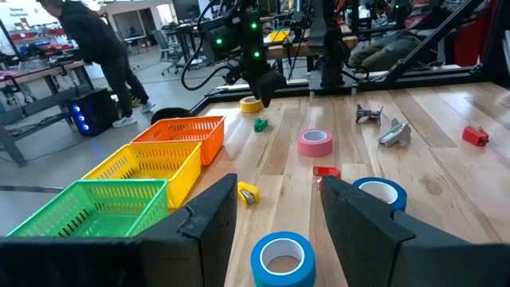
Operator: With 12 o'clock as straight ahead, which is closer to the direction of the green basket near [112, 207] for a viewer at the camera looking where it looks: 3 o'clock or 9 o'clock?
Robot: 9 o'clock
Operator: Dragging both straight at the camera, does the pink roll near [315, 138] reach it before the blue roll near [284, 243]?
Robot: no
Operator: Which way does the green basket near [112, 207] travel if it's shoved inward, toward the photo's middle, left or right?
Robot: right
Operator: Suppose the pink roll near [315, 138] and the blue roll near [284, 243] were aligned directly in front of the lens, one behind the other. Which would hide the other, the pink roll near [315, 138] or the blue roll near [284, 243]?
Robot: the blue roll
